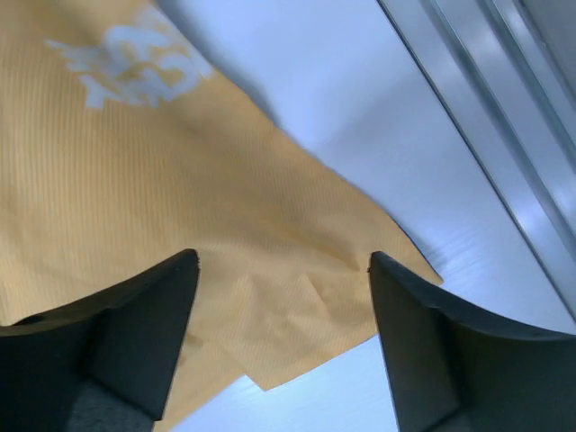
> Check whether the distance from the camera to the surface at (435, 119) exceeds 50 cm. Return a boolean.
False
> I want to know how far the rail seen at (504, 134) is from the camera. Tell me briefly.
24.6 cm from the camera.
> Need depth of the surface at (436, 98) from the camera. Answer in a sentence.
I'd say 24.3 cm.
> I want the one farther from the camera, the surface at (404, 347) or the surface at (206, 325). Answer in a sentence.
The surface at (206, 325) is further away.
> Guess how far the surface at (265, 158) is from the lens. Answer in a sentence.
The depth is 25.1 cm.
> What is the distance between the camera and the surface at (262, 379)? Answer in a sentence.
I'd say 27.0 cm.
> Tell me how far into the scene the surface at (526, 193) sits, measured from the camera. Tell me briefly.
25.1 cm or so.
